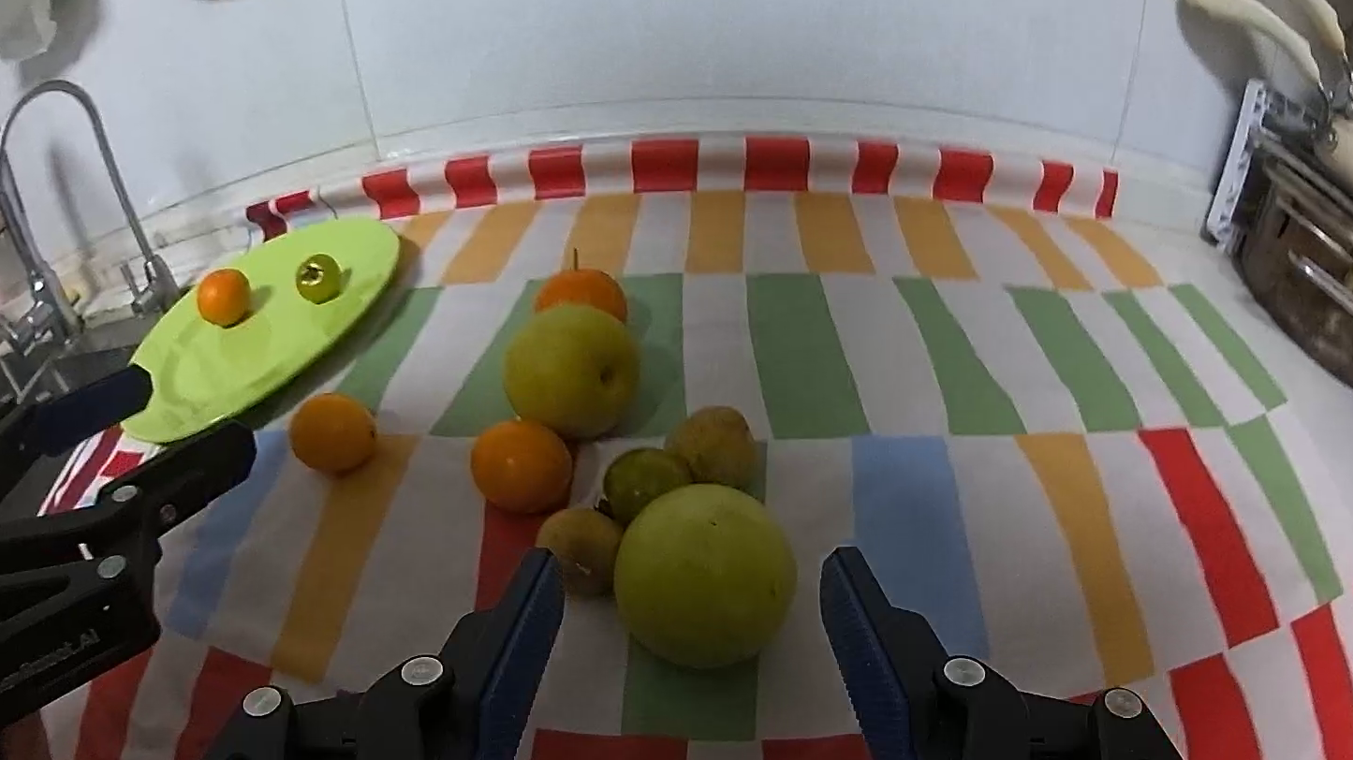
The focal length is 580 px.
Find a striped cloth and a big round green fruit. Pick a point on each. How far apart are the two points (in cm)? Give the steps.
Striped cloth: at (1060, 455), depth ≈ 19.7 cm
Big round green fruit: at (571, 366), depth ≈ 18.7 cm
Difference in the image plane ≈ 19.0 cm
Depth difference = 19.7 - 18.7 = 1.0 cm
Straight-line distance = √(difference in the image plane² + depth difference²) = √(19.0² + 1.0²) = 19.0 cm
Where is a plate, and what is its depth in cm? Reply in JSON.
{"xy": [207, 371], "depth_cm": 25.5}
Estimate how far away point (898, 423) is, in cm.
21.4
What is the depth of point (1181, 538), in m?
0.162
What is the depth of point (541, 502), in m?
0.180
